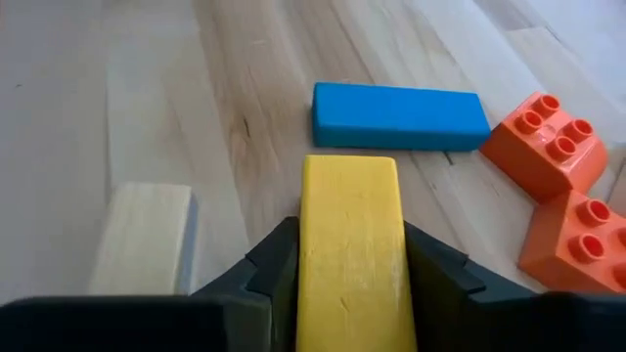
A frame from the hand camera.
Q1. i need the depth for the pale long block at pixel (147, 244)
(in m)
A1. Approximately 0.095 m

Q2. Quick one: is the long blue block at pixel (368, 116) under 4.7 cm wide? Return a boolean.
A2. True

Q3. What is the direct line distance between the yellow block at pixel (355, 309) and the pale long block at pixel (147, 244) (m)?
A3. Approximately 0.064 m

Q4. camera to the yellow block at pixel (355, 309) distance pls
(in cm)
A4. Approximately 7.9 cm

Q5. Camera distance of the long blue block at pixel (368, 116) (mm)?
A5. Approximately 129 mm

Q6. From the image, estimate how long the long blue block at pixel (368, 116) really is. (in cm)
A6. Approximately 7.5 cm

